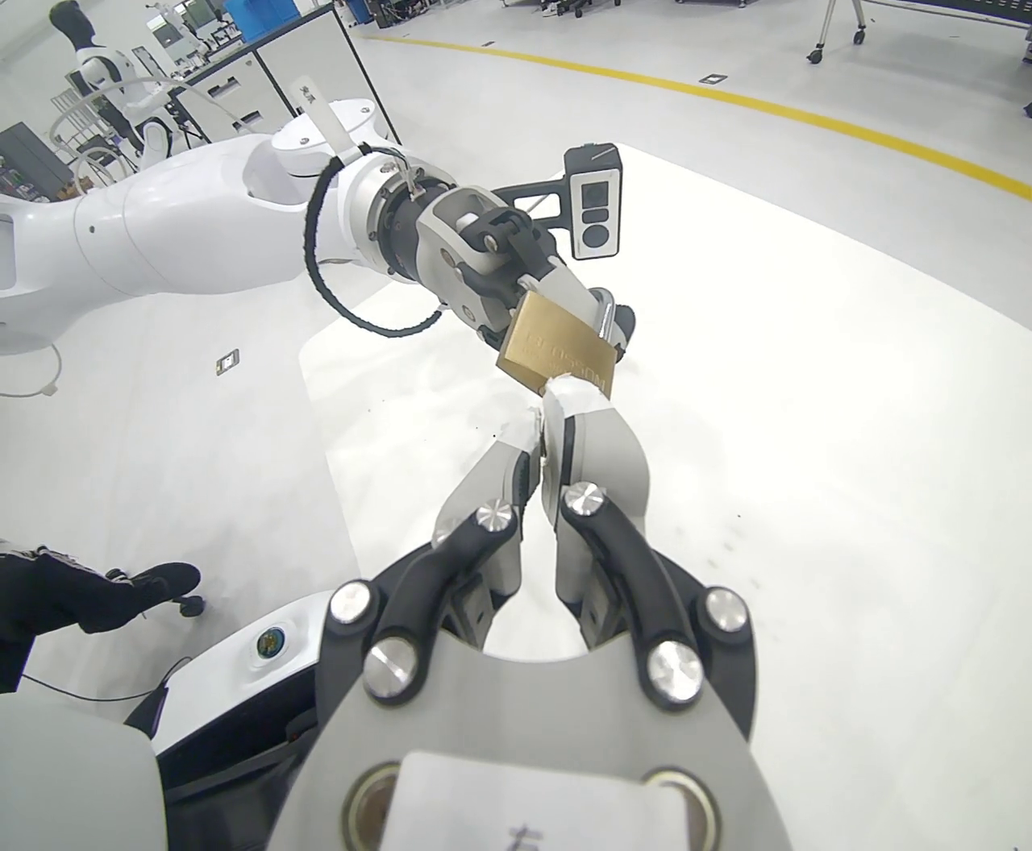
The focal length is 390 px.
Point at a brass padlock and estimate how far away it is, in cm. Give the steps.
Location: (546, 344)
Edges: (509, 327), (611, 384)
Apparent span = √((611 − 509)² + (384 − 327)²) = 117 px
Physical span ≈ 5.1 cm
Depth = focal length × physical span ÷ apparent span = 390 × 5.1 ÷ 117 = 17.0 cm
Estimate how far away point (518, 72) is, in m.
3.36
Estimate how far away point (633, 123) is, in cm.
227.0
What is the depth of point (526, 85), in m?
3.12
